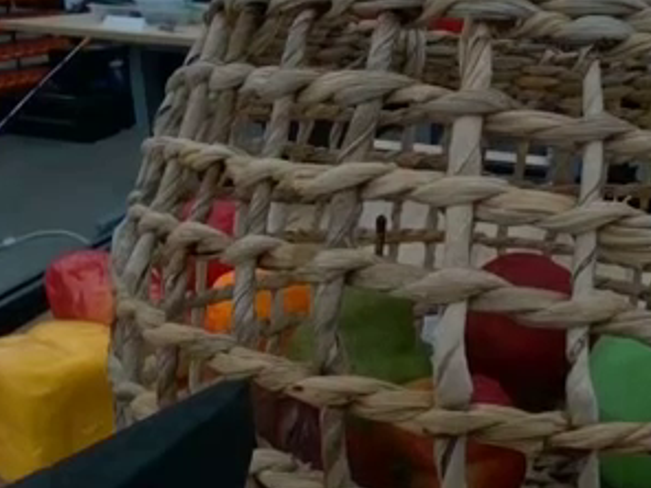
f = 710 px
**Please tell me the depth of pixel (586, 31) as seen from the camera.**
Around 13.1 centimetres

**What's the distance to pixel (100, 431) from the camera position?**
Around 34.7 centimetres

**Could you figure out which of pixel (80, 355) and pixel (111, 25) is farther away?**
Pixel (111, 25)

**How far away does pixel (36, 113) sit from the point where this was shot?**
Around 416.3 centimetres

**checking depth order, pixel (36, 102) or pixel (64, 434) nearer the camera?**
Pixel (64, 434)

**How far off is pixel (100, 431) from pixel (64, 434)?**
Around 1.6 centimetres

